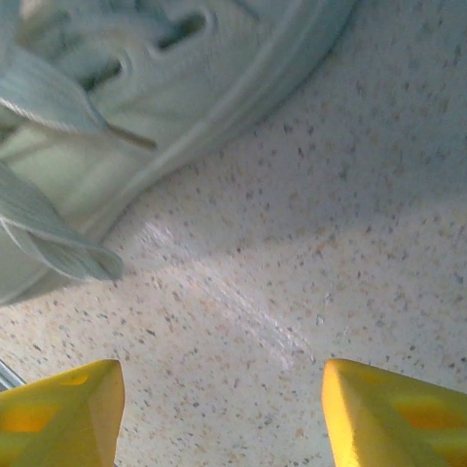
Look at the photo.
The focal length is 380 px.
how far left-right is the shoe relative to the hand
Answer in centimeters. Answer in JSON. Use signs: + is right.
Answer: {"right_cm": -5.2}
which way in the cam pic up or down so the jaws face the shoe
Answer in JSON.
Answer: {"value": "up"}
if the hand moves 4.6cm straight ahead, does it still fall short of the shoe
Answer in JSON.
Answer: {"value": true}
